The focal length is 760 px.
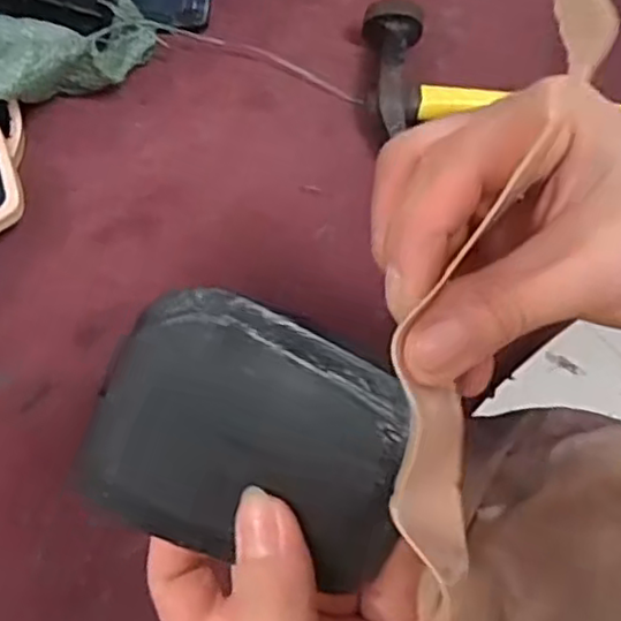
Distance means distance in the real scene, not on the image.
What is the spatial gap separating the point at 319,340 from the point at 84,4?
31.5cm

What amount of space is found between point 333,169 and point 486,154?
24.6 centimetres

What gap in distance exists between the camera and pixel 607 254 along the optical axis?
0.21m

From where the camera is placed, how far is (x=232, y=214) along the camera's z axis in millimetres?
422

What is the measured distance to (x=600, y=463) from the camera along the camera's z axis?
46.3 cm

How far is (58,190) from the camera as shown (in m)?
0.42

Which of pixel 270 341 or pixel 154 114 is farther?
pixel 154 114

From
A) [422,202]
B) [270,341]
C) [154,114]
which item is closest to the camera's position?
[422,202]

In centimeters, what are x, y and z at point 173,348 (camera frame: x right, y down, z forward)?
(-4.4, 1.2, 24.1)

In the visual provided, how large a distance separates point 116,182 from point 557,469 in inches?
11.96

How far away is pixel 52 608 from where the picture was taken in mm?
343

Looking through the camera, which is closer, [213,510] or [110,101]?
[213,510]

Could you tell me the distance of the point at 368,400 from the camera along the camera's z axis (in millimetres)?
213

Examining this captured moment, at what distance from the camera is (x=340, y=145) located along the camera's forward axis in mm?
448

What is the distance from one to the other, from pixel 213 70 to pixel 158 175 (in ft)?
0.27

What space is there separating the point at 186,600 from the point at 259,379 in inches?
3.11

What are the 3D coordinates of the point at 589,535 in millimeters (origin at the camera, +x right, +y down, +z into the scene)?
(143, 115, 421)

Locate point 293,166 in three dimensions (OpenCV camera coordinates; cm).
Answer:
(-1.1, -8.4, 43.9)

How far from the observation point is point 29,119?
43.3 cm

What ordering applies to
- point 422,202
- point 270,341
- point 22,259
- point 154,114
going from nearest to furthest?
point 422,202
point 270,341
point 22,259
point 154,114

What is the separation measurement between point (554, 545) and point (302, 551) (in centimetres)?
24.4

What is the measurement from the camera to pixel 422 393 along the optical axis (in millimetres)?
204

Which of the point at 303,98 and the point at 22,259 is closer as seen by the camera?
the point at 22,259
